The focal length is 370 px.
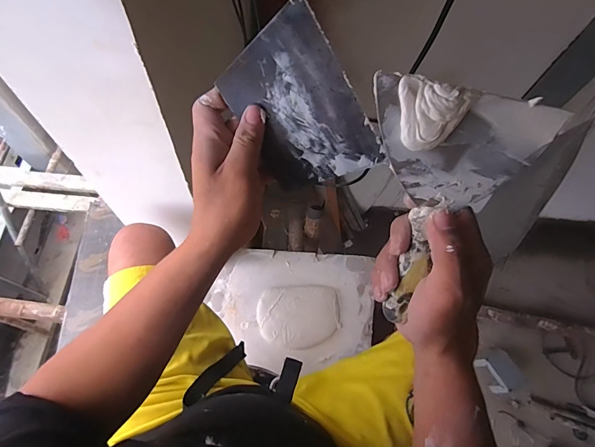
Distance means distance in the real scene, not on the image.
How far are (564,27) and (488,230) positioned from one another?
3.011 ft

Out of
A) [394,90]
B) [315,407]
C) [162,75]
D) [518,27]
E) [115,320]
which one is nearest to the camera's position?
[394,90]

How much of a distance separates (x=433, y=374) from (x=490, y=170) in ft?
0.57

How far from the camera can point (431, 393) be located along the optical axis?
0.33 m

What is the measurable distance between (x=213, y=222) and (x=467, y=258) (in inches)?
7.98

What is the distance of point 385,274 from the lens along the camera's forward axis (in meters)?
0.32

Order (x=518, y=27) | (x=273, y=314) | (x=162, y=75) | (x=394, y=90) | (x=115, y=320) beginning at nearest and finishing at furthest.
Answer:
(x=394, y=90)
(x=115, y=320)
(x=162, y=75)
(x=273, y=314)
(x=518, y=27)

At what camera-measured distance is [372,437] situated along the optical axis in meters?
0.53

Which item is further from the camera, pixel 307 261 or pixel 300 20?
pixel 307 261

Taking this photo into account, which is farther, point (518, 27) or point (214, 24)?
point (518, 27)

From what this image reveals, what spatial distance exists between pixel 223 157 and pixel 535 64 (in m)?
1.97

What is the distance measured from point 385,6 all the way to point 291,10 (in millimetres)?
1580

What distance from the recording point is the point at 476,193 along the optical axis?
29.8 cm

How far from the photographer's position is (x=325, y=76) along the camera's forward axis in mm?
303

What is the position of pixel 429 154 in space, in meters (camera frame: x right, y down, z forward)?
(0.100, -0.053, 0.286)

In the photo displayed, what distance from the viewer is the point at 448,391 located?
0.31 m

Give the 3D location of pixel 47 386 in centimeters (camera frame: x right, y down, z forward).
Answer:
(-21.8, 14.2, 32.1)

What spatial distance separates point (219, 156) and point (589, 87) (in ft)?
7.43

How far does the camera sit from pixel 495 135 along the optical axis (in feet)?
0.92

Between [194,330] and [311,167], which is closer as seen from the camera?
[311,167]

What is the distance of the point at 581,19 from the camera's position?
1.54m

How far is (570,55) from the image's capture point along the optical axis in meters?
1.67

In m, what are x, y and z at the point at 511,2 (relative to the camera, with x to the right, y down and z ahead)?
(0.913, -0.945, 1.591)
